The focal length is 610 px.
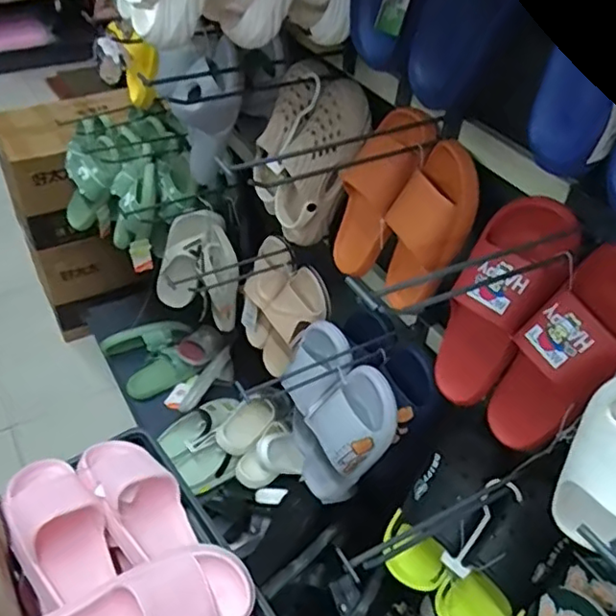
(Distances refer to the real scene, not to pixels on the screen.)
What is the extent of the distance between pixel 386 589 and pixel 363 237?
0.718 metres

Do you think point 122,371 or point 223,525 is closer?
point 223,525

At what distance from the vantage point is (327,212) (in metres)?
1.007

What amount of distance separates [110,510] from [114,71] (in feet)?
4.206

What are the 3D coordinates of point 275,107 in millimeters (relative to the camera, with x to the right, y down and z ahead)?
(-57, -352, 1066)

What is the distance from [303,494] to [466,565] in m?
0.552

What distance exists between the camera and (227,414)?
5.500 feet

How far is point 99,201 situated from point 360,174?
104.1 cm

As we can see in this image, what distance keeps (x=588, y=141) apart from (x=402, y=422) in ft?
1.780

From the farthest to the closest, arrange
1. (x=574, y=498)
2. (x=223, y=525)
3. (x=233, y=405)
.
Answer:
(x=233, y=405) → (x=223, y=525) → (x=574, y=498)

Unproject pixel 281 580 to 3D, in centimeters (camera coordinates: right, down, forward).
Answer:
(-5.4, 56.2, 125.0)

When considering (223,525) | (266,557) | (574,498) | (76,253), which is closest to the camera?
(574,498)

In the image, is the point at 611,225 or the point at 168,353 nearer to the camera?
the point at 611,225

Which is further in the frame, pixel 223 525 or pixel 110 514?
pixel 223 525

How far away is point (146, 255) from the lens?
155.6cm

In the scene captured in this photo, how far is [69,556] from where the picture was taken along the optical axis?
0.793 meters

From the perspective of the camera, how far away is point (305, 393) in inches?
39.20

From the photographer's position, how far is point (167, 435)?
168.5 cm

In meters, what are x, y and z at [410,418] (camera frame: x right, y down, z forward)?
(0.162, 0.175, 0.958)

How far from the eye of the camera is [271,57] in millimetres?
1031

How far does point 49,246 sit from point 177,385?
0.662 metres

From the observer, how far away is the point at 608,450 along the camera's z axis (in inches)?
22.13

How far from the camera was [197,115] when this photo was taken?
1074 mm
